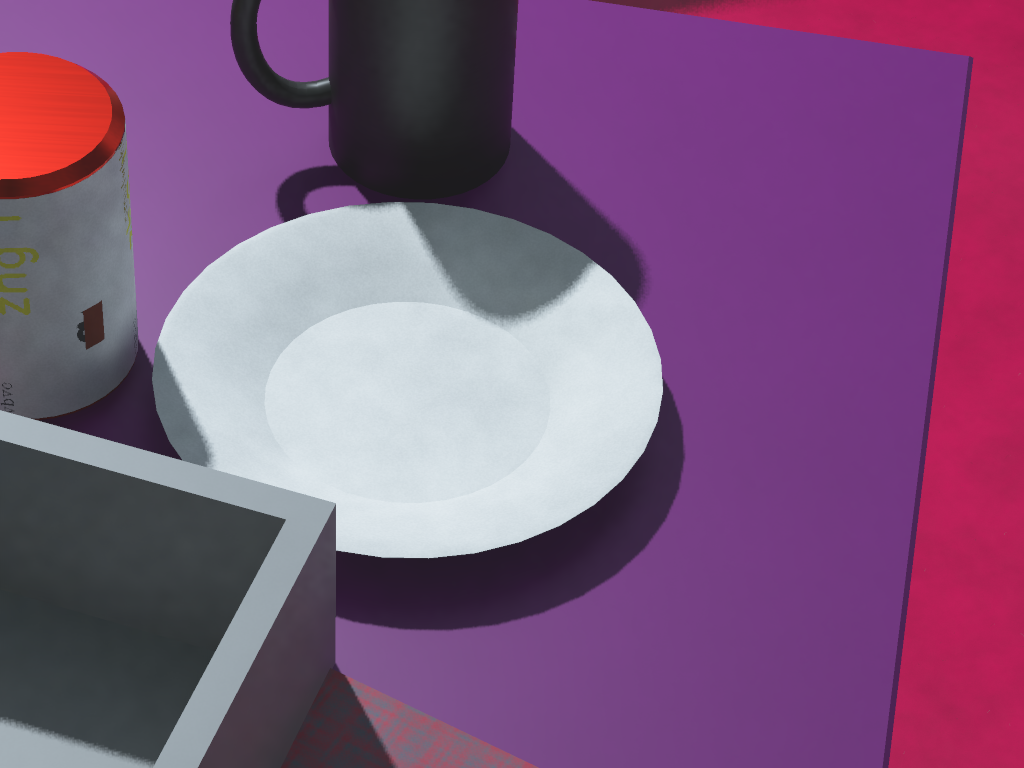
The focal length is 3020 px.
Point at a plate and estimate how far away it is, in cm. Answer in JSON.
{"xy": [412, 375], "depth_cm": 106.7}
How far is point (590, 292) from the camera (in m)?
1.084
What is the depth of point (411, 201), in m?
1.140
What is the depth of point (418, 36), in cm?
108.6
